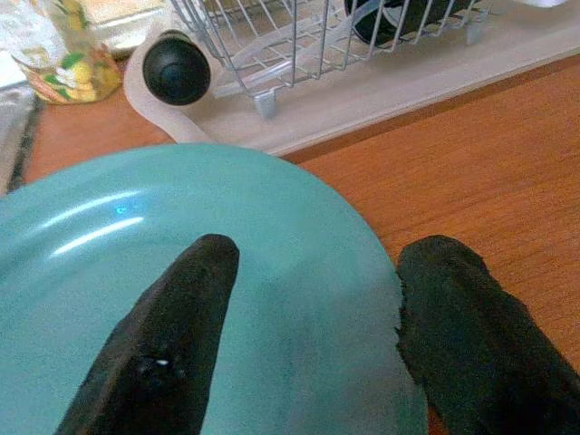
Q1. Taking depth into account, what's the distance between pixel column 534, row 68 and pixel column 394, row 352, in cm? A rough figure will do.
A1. Close to 25 cm.

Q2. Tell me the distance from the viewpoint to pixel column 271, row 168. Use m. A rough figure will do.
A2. Looks like 0.17 m.

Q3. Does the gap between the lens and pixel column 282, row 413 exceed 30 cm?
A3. Nope

